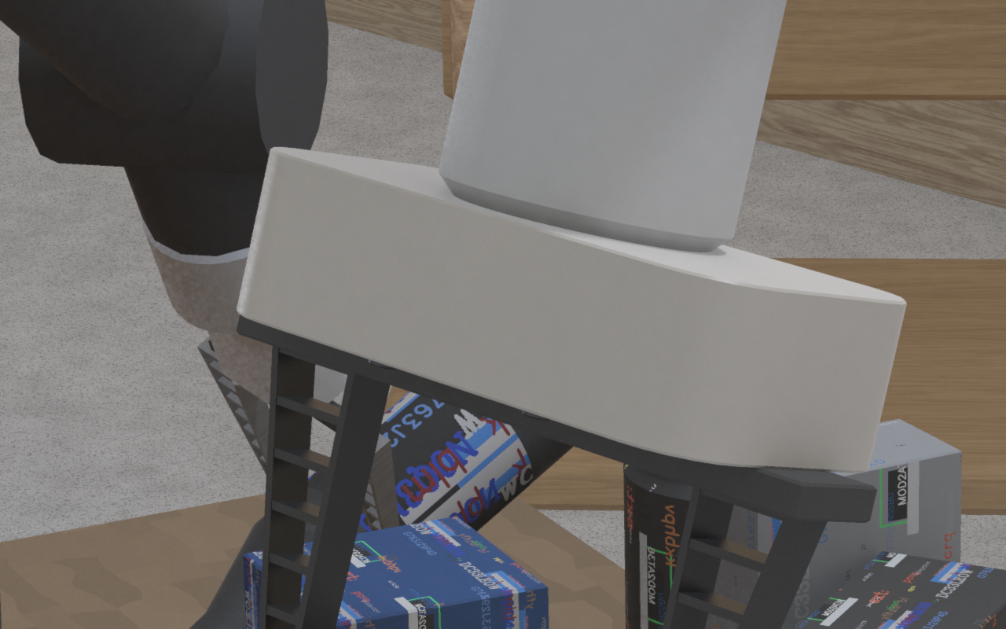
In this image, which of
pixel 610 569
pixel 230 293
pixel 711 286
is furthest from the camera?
pixel 610 569

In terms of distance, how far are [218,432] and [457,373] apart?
324.1 centimetres

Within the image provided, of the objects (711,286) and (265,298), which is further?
(265,298)

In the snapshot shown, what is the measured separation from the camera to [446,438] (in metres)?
1.65

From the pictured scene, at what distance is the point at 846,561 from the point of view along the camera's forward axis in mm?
1476

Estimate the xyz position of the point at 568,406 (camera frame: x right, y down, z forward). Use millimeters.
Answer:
(10, 14, 646)

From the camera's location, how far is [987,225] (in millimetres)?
4477

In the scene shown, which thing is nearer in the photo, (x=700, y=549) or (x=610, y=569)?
(x=700, y=549)

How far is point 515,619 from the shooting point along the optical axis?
1.30 m

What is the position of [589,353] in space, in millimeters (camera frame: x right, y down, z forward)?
(13, 6, 644)

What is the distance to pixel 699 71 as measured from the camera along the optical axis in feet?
2.16

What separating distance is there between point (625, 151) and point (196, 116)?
788 mm

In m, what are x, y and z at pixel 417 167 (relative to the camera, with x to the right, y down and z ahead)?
(-0.015, -0.025, 0.724)

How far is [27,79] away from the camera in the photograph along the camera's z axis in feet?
4.74

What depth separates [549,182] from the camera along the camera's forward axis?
659 millimetres

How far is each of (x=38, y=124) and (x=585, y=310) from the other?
83.0 cm

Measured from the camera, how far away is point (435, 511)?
1.65 meters

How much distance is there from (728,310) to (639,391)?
0.061ft

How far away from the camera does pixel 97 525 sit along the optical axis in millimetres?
1944

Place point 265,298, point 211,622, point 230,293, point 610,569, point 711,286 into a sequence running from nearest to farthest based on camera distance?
point 711,286
point 265,298
point 230,293
point 211,622
point 610,569

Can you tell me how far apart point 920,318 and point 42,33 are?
1.40 meters

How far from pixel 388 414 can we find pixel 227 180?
0.22m

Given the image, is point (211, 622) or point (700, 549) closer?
point (700, 549)
